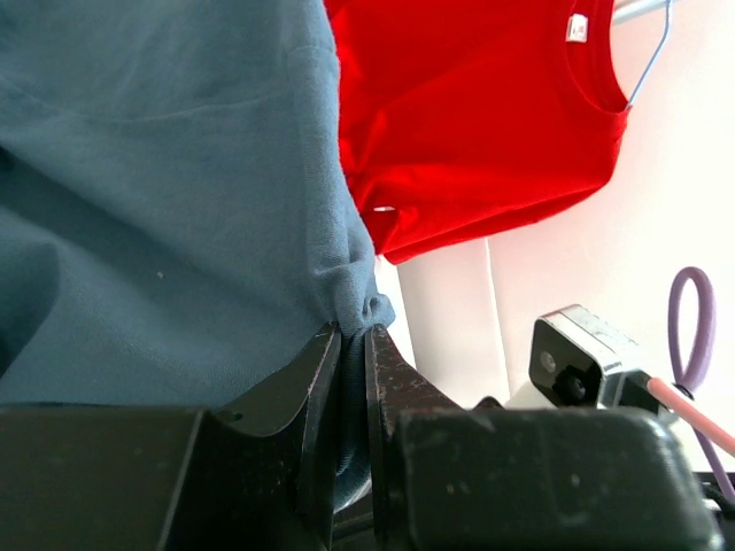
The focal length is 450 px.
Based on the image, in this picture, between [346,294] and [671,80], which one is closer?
[346,294]

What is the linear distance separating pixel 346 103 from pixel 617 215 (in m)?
0.43

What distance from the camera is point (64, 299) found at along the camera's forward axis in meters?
0.17

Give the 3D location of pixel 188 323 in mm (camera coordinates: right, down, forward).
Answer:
(-69, 16, 171)

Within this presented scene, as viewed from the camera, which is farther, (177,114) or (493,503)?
(177,114)

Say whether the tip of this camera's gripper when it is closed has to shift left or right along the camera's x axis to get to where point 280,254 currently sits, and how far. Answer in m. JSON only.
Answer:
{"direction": "left", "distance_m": 0.027}

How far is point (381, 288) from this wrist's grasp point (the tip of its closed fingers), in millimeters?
521

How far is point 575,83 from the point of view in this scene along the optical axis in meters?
0.51

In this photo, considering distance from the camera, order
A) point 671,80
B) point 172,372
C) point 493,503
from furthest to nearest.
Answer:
point 671,80 → point 172,372 → point 493,503

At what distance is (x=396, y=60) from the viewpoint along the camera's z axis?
22.99 inches

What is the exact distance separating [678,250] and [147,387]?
73.3 cm

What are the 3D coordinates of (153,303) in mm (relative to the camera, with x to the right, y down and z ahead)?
(-85, 8, 175)

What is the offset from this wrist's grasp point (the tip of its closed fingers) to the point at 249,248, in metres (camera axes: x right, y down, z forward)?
(-0.039, -0.029, 0.018)

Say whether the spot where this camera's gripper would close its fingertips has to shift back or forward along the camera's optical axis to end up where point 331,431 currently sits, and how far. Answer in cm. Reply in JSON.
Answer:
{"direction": "back", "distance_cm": 5.4}

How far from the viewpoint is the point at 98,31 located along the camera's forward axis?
201 mm

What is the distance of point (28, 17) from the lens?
210 mm

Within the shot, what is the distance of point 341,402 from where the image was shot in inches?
4.66

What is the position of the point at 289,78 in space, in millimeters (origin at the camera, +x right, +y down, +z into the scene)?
(-30, -76, 168)

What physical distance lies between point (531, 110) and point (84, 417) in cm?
58.6

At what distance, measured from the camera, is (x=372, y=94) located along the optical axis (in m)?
0.60

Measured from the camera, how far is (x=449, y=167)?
1.882 feet

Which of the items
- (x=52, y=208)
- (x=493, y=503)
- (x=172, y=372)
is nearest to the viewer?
(x=493, y=503)

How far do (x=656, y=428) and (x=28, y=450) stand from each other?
0.05 metres

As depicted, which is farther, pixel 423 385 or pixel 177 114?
pixel 177 114

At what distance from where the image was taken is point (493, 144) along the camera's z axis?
55.6 centimetres

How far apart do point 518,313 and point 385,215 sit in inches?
12.51

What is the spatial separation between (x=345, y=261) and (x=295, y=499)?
0.09 meters
